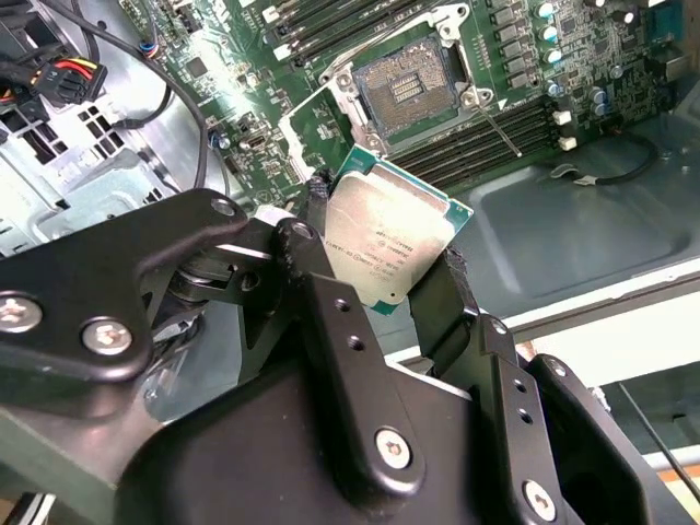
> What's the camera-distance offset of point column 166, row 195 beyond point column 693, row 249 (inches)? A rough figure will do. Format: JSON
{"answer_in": 2}
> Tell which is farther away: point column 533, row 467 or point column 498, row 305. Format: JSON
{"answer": "point column 498, row 305"}
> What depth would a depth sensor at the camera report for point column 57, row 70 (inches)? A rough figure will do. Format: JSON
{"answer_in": 8}
